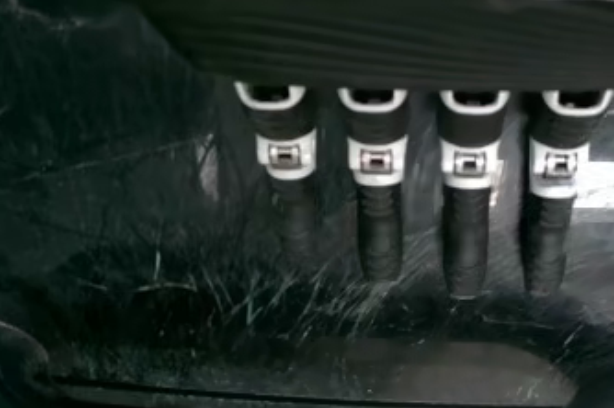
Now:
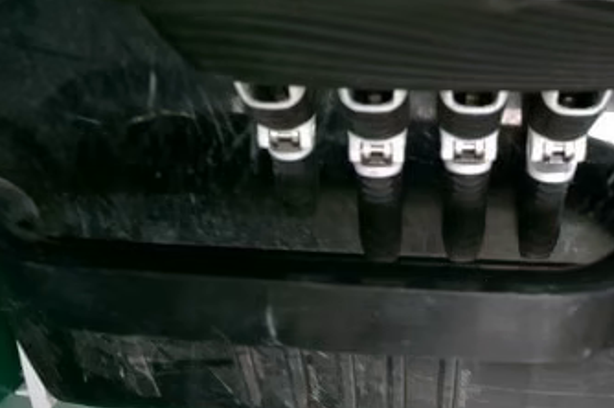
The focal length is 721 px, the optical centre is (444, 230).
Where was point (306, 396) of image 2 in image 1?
out of view
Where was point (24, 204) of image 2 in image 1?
[37, 353]
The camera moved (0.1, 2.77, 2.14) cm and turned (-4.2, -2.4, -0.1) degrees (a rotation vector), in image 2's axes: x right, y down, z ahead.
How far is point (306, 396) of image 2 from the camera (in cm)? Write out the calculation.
Same point in image 1: out of view, so can't triangulate
Estimated depth ≈ 23.9 cm
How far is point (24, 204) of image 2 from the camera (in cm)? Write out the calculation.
Same point in image 1: (37, 353)
Lens distortion: too large to triangulate
Estimated depth ≈ 18.1 cm
